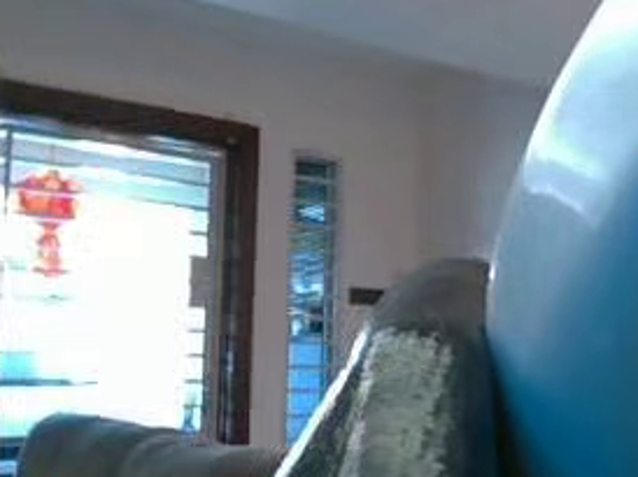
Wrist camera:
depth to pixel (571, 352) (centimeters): 6.6
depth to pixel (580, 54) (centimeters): 7.6
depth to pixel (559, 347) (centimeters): 6.6
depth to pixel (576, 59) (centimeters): 7.6
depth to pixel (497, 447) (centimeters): 7.1
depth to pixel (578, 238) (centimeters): 6.5
